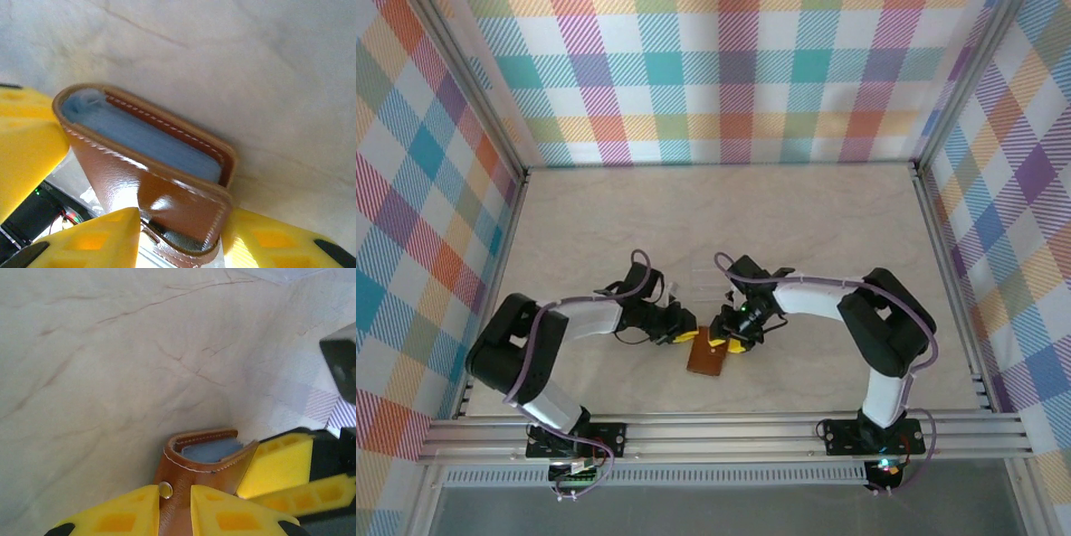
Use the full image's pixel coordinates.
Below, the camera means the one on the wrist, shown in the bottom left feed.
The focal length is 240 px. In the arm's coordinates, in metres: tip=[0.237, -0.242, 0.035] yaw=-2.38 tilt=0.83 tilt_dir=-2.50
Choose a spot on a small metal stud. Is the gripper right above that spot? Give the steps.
Small metal stud: at (164, 490)
Going straight down, the gripper lands at: (167, 490)
Gap right in the picture ≈ 0.001 m
Gap up in the picture ≈ -0.002 m
Picture right, in the arm's axes = (cos(yaw), sin(yaw)) = (cos(-2.38), sin(-2.38)) = (-0.724, -0.690)
Picture up, in the arm's axes = (-sin(yaw), cos(yaw)) = (0.690, -0.724)
Move = gap right × picture right + gap up × picture up = 0.001 × (-0.724, -0.690) + (-0.002) × (0.690, -0.724) = (-0.002, 0.001) m
Goal = tip + move = (0.237, -0.242) + (-0.002, 0.001) = (0.235, -0.241) m
Distance to move = √((-0.002)² + 0.001²) = 0.002 m
Lined up (within 0.02 m)? 0.002 < 0.02, so yes
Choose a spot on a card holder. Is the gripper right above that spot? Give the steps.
Card holder: at (186, 473)
Going straight down, the gripper lands at: (167, 490)
Gap right in the picture ≈ 0.008 m
Gap up in the picture ≈ 0.007 m
Picture right, in the arm's axes = (cos(yaw), sin(yaw)) = (cos(-2.38), sin(-2.38)) = (-0.724, -0.690)
Picture up, in the arm's axes = (-sin(yaw), cos(yaw)) = (0.690, -0.724)
Move = gap right × picture right + gap up × picture up = 0.008 × (-0.724, -0.690) + 0.007 × (0.690, -0.724) = (-0.001, -0.011) m
Goal = tip + move = (0.237, -0.242) + (-0.001, -0.011) = (0.236, -0.253) m
Distance to move = √((-0.001)² + (-0.011)²) = 0.011 m
Lined up (within 0.02 m)? 0.011 < 0.02, so yes
